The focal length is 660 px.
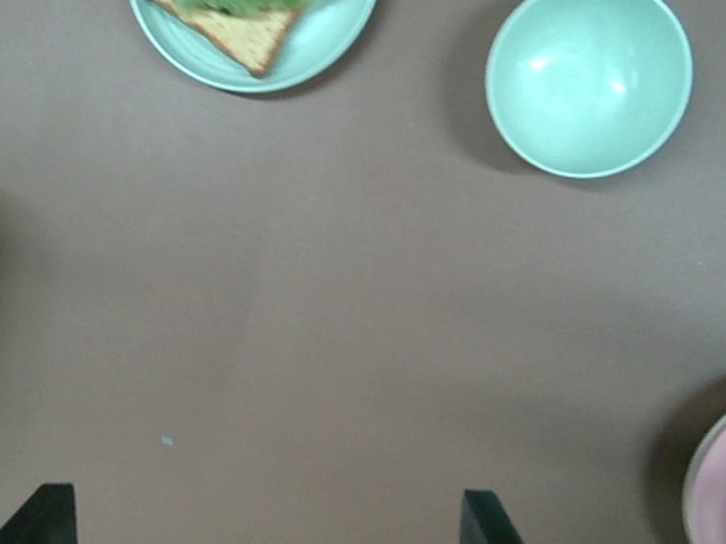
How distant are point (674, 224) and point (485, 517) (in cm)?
44.7

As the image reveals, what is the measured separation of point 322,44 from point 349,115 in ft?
0.19

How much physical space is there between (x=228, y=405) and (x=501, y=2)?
39.0cm

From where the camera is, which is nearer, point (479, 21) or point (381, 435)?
point (479, 21)

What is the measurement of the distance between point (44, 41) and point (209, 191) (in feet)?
0.61

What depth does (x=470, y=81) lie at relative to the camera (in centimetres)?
51.3

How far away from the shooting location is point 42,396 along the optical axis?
22.08 inches

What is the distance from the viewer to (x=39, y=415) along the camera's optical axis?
0.56 meters

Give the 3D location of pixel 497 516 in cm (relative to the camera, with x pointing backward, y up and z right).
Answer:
(-13.8, -5.1, 2.8)

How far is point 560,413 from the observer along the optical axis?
1.780 feet

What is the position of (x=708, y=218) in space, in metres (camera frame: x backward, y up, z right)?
(-0.518, 0.041, 0.262)

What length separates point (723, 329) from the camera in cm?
52.9

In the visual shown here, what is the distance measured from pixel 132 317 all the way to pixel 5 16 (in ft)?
0.90

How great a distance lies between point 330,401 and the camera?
1.803 feet

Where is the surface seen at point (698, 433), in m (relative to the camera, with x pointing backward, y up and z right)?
(-0.540, -0.129, 0.267)

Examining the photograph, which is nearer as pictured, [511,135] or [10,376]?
[511,135]

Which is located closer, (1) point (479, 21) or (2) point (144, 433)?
(1) point (479, 21)

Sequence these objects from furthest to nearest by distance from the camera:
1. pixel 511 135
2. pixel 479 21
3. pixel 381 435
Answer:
pixel 381 435, pixel 479 21, pixel 511 135

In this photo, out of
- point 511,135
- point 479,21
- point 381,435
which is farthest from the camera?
point 381,435

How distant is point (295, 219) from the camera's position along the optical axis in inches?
20.93

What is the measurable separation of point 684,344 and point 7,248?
0.57 meters

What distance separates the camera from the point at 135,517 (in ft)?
1.87

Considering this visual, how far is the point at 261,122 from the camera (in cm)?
52.3
